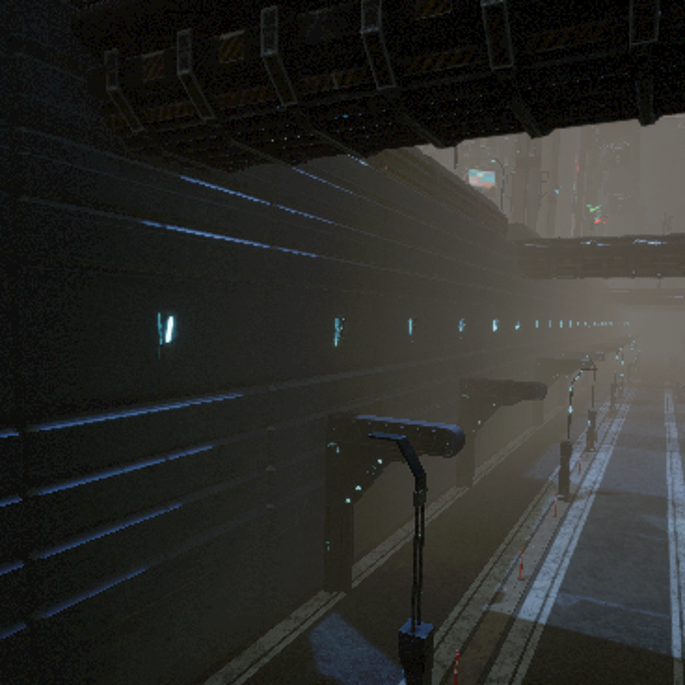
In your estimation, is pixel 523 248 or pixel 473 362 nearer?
pixel 473 362

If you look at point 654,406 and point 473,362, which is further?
point 654,406

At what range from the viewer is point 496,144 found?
75.6 metres

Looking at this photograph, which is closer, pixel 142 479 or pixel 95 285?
pixel 95 285

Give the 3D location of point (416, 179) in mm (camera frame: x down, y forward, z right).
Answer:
(-5777, 21926, 2645)

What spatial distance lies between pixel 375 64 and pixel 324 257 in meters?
8.59

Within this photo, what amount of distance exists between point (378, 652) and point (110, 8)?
1310cm

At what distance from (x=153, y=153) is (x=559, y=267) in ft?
95.3

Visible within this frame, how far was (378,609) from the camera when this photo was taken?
15082 mm

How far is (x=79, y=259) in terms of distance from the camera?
29.6 feet

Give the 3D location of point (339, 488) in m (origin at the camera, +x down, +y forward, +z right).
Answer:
(3.95, 15.70, -0.07)

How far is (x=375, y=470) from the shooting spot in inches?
608

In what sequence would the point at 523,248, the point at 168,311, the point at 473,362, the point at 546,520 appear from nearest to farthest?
the point at 168,311 → the point at 546,520 → the point at 473,362 → the point at 523,248

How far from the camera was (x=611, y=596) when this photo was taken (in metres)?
16.2

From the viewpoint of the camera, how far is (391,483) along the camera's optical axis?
20.6 m

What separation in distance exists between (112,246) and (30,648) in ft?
20.4

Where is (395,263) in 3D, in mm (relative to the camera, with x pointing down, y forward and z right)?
(-2490, 19506, 1715)

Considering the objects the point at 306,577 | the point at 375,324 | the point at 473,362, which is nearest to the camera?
the point at 306,577

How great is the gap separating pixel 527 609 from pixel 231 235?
39.5 feet

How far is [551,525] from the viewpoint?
71.3 feet

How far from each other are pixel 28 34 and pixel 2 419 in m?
5.25

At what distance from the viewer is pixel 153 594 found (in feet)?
34.3

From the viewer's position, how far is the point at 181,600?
37.4 feet
